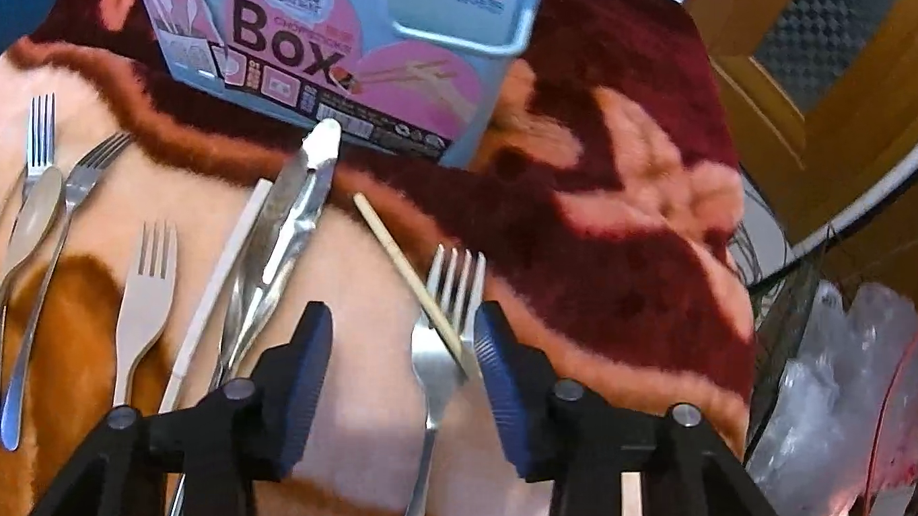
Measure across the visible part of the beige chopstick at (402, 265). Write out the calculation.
True span ≈ 7.9 cm
Edges: (356, 193), (463, 359)
Apparent span = √((463 - 356)² + (359 - 193)²) = 197 px
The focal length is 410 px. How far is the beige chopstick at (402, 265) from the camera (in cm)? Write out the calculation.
Distance = focal length · true span / apparent span = 410 · 7.9 / 197 = 16.4 cm
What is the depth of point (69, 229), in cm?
15.4
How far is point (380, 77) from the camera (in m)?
0.155
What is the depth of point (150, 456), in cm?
6.0
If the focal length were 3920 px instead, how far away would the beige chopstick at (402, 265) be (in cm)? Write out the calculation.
Distance = focal length · true span / apparent span = 3920 · 7.9 / 197 = 157.2 cm
